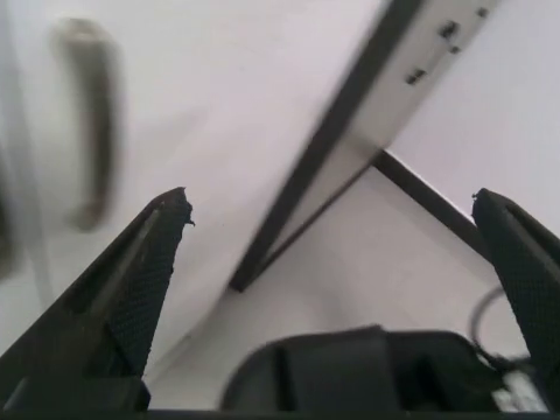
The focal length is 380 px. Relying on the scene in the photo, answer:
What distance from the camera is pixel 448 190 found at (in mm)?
1066

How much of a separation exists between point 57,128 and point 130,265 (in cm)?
6.2

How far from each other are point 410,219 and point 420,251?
0.112 m

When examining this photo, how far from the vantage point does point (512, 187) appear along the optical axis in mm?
961

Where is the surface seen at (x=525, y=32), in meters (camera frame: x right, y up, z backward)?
(0.527, 0.383, -0.779)

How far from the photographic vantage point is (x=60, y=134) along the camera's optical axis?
0.128 metres

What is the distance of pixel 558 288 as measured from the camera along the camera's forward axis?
82 millimetres

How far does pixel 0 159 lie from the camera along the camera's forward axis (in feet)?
0.378

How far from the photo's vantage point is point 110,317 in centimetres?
7.8

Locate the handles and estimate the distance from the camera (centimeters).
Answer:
(93, 117), 13.5 centimeters

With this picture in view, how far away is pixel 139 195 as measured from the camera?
20.2 cm

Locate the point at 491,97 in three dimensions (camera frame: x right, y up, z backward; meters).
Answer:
(0.511, 0.272, -0.883)

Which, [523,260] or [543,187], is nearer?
[523,260]

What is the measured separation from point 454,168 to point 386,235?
0.871ft

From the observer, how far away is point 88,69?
12.3 centimetres

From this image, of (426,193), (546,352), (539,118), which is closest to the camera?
(546,352)

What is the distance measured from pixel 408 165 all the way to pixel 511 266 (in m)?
1.056

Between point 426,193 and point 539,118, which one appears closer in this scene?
point 539,118
